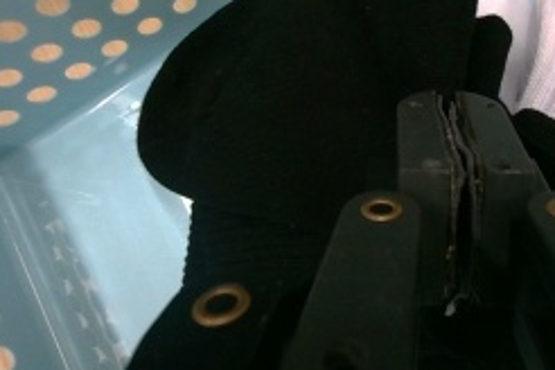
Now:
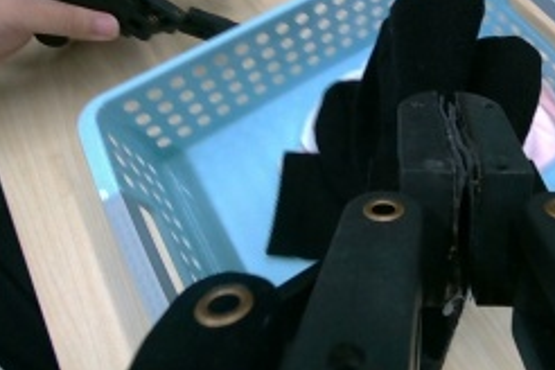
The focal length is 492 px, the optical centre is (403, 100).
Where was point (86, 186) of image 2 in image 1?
out of view
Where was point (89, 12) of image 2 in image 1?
out of view
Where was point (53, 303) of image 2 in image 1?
out of view
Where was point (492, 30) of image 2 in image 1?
out of view
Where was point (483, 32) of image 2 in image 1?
out of view
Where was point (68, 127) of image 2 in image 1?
out of view
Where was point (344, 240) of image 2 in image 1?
on the gripper
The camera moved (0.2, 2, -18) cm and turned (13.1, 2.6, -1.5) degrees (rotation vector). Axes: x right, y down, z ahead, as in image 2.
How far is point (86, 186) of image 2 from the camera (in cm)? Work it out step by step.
In image 1: out of view, so can't triangulate
Depth: about 34.7 cm
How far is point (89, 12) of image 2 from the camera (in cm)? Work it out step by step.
In image 1: out of view, so can't triangulate
Depth: about 32.7 cm
